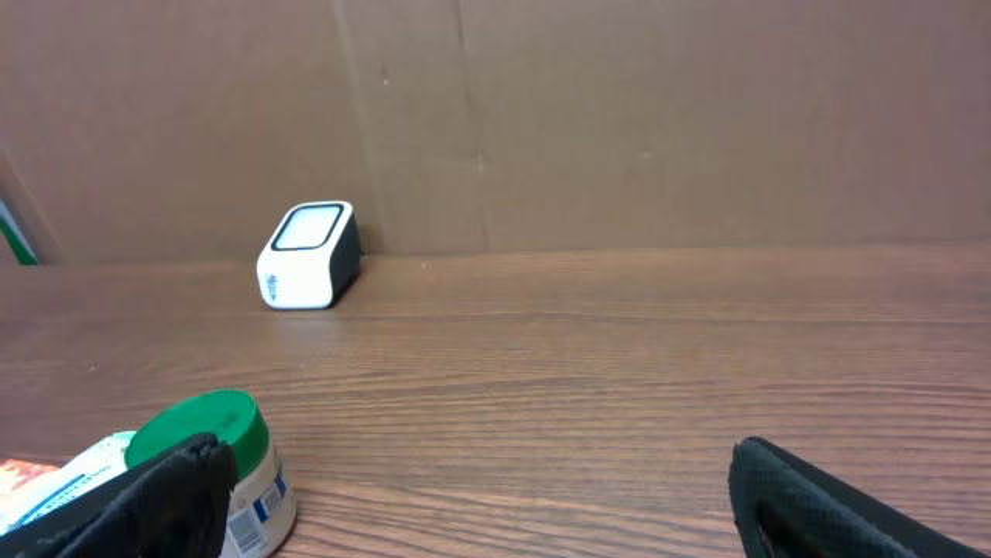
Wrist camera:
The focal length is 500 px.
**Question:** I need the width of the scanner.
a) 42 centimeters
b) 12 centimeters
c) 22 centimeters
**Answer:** b

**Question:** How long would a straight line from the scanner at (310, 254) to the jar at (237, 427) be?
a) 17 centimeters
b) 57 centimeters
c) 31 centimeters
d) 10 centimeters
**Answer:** c

